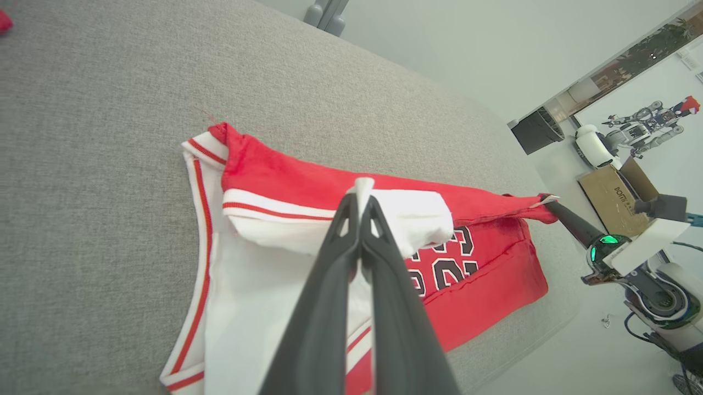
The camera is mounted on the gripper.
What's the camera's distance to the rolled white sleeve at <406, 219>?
16 cm.
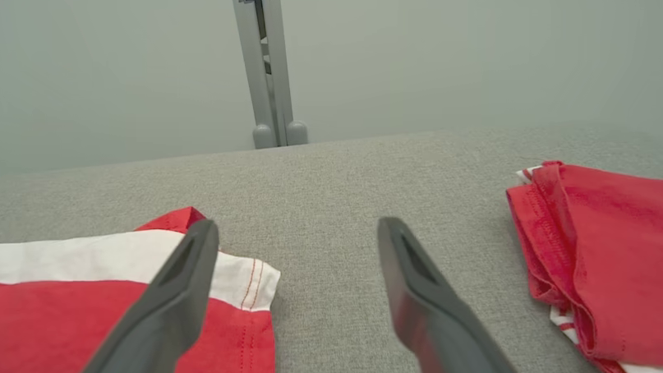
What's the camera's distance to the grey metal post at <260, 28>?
72 cm.
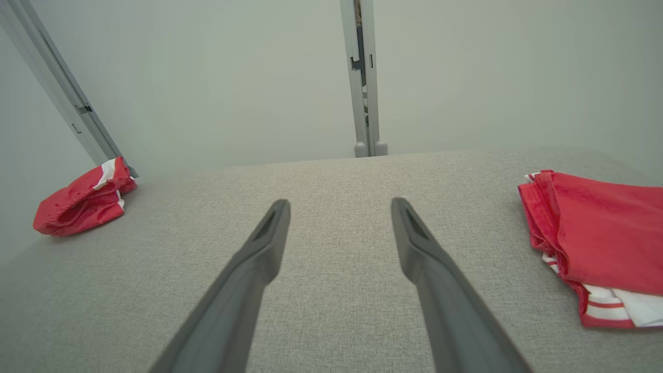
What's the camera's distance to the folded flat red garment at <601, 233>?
24 cm.
